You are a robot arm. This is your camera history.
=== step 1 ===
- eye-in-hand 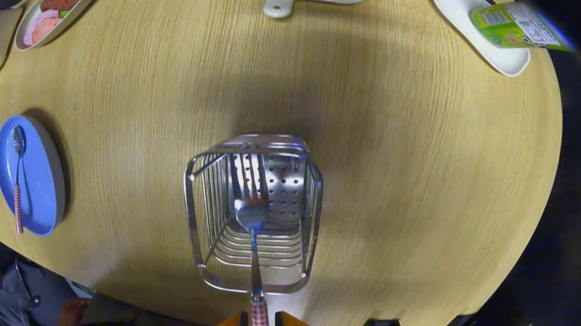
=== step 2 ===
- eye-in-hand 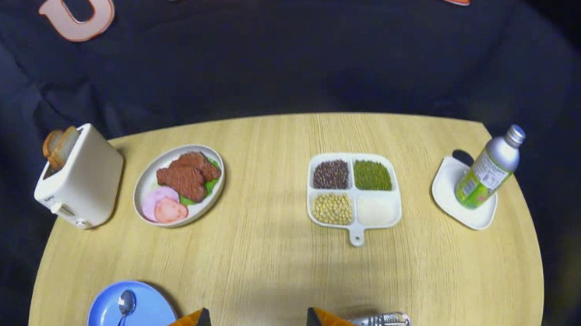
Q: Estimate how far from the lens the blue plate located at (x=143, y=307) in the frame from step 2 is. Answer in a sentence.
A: The camera is 28.8 cm from the blue plate located at (x=143, y=307) in the frame from step 2.
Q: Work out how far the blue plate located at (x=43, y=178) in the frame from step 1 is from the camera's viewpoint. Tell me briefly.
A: Looks like 23.1 cm.
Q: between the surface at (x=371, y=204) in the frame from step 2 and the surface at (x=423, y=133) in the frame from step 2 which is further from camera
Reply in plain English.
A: Looks like the surface at (x=423, y=133) in the frame from step 2.
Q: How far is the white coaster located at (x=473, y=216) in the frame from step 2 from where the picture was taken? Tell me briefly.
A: Roughly 35.9 cm from the viewpoint.
